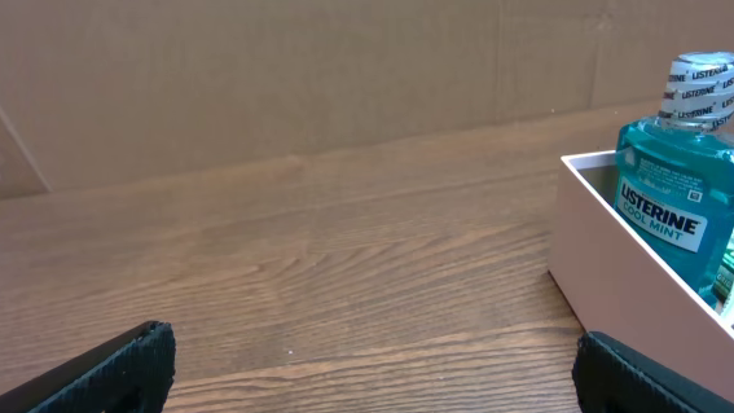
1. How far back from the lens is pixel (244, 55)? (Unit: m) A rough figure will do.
Pixel (244, 55) sits about 0.53 metres away.
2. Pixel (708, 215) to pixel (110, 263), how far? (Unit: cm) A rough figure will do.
Best guess: 50 centimetres.
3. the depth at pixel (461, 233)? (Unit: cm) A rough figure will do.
The camera is 40 centimetres from pixel (461, 233).
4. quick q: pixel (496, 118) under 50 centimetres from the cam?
no
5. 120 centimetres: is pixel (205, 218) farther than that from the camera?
no
